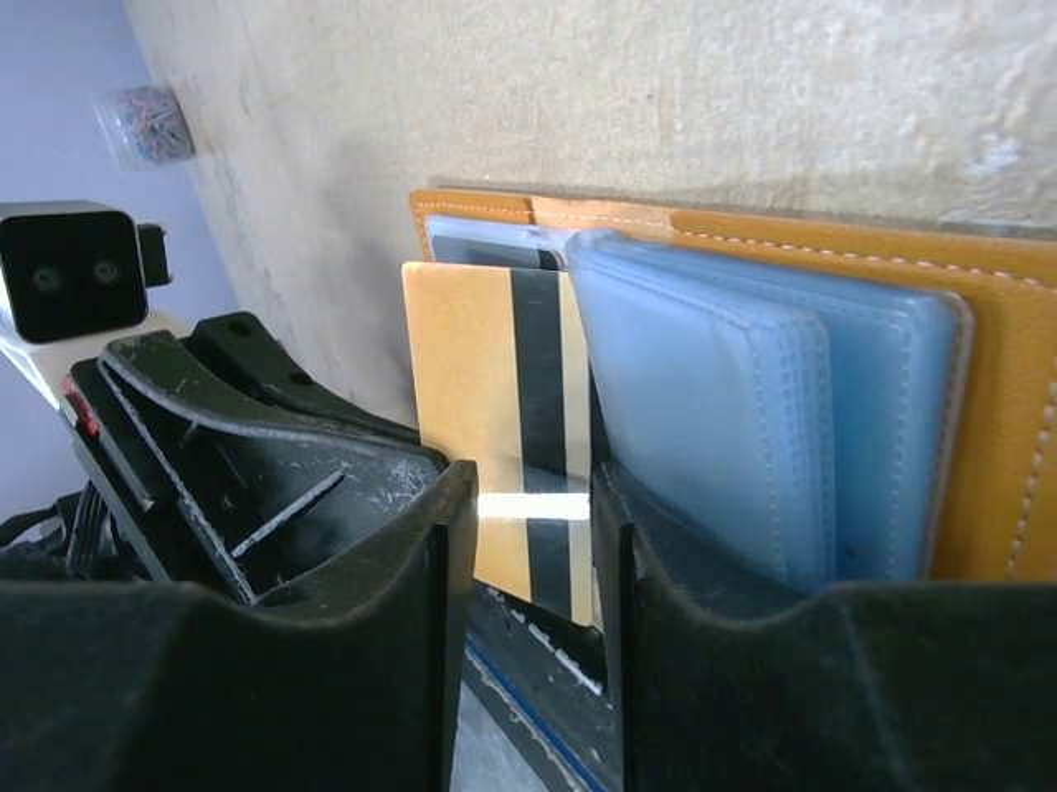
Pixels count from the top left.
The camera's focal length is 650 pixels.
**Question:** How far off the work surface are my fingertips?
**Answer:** 0.017 meters

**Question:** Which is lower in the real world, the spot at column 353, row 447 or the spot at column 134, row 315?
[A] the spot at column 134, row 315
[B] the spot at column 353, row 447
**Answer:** B

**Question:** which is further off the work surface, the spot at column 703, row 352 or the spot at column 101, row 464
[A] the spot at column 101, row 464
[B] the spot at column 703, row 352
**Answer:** A

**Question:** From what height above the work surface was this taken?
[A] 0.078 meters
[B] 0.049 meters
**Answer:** A

